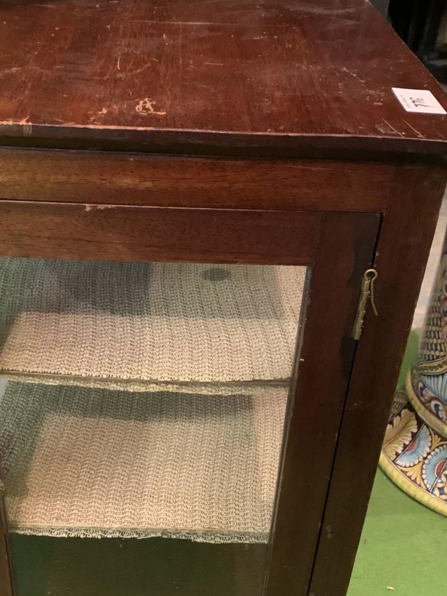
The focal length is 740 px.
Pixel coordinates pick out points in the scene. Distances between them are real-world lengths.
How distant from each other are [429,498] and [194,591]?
0.50 meters

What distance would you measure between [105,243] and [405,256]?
0.86 ft

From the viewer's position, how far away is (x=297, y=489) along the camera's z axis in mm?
794

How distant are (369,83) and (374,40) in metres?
0.14

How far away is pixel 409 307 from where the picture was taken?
2.26ft

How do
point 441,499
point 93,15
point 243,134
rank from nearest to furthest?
point 243,134 → point 93,15 → point 441,499

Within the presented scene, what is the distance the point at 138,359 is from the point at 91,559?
43cm

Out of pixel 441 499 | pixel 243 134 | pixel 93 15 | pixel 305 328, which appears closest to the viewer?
pixel 243 134

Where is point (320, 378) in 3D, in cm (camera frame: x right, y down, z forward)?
(9, 8, 72)

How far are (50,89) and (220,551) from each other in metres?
0.68

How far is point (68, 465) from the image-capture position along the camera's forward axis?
910 mm

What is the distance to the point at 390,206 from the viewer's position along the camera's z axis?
2.09ft

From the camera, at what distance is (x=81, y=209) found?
62 centimetres

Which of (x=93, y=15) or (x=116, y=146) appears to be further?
(x=93, y=15)

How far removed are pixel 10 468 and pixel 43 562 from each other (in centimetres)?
23

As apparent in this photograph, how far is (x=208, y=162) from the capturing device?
1.99ft

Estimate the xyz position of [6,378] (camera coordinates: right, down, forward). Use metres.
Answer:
(-0.22, 0.08, 0.75)

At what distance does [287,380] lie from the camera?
0.75m

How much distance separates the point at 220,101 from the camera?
2.07 feet

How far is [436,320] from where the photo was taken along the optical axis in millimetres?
1263

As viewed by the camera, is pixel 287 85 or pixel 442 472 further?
pixel 442 472

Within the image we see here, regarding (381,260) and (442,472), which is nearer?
(381,260)

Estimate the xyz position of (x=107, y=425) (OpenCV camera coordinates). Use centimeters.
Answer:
(-15, 17, 96)
